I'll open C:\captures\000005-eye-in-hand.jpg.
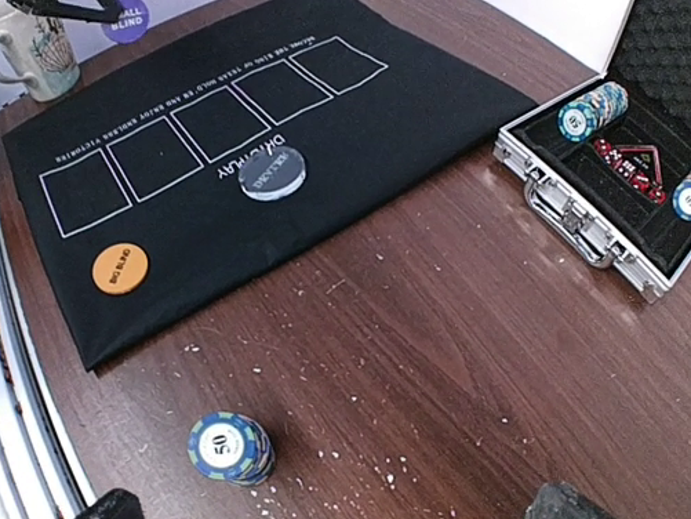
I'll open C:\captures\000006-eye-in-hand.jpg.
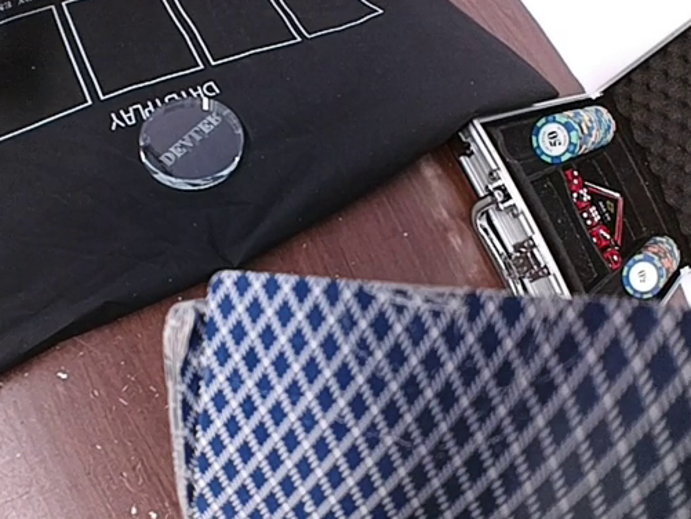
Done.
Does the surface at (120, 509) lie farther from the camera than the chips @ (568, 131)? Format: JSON {"result": false}
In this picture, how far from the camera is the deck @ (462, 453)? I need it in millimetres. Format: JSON {"result_mm": 46}
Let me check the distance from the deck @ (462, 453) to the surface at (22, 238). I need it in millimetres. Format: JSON {"result_mm": 236}
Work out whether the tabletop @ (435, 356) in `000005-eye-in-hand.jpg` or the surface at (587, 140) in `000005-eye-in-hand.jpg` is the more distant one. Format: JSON {"result": "surface at (587, 140) in `000005-eye-in-hand.jpg`"}
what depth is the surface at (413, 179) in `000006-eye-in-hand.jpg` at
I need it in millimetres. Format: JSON {"result_mm": 317}
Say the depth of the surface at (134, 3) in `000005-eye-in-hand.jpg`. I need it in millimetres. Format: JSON {"result_mm": 343}
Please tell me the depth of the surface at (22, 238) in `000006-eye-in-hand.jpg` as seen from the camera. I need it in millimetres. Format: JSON {"result_mm": 199}
